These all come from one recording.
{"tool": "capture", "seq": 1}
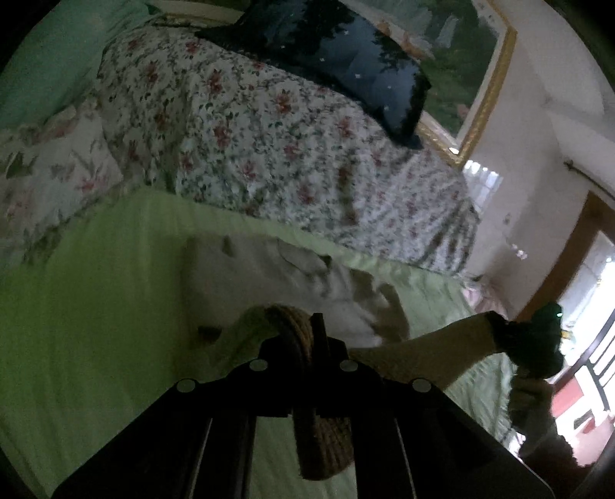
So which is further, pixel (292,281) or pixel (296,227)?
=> Pixel (296,227)
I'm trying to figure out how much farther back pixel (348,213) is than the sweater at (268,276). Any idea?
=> 17.2 centimetres
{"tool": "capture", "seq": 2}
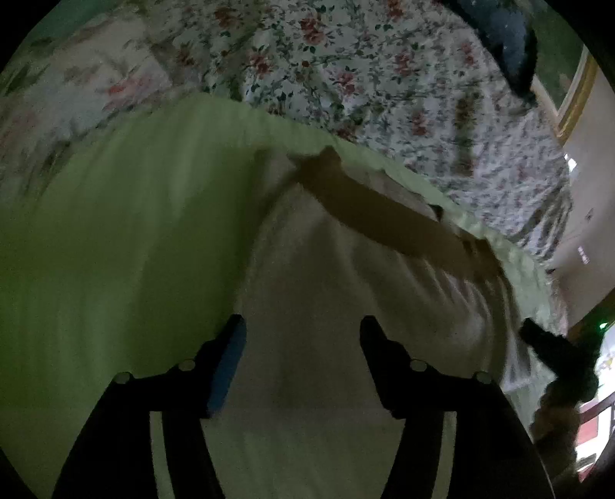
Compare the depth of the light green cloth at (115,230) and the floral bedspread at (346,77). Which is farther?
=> The floral bedspread
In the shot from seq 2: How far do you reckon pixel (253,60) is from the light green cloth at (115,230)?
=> 30.9 centimetres
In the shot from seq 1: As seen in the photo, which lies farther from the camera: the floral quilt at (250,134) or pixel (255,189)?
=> Pixel (255,189)
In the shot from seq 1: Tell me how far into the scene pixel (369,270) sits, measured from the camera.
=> 65.1 centimetres
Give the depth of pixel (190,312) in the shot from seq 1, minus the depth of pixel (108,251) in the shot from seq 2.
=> 15.7 centimetres
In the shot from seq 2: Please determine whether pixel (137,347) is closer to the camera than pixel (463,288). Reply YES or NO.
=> YES
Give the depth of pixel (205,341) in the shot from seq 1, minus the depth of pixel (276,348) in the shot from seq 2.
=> 12.8 centimetres
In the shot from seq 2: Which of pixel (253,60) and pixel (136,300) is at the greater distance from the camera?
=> Pixel (253,60)
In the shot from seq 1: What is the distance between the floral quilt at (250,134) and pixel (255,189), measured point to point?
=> 13.6 centimetres
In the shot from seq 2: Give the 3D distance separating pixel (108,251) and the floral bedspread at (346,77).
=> 39.2 centimetres
